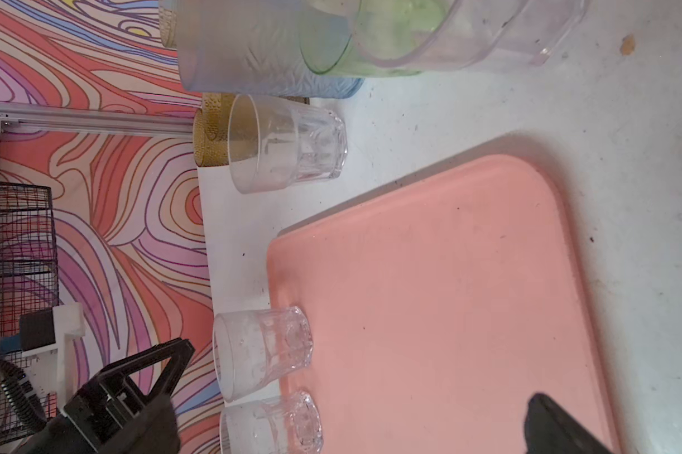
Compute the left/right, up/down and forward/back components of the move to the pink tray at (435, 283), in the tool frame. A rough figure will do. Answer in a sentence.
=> In the gripper's own frame, the offset from the fingertips to the pink tray at (435, 283) is 66 millimeters right, 77 millimeters down and 146 millimeters forward.
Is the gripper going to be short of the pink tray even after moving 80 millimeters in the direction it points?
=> Yes
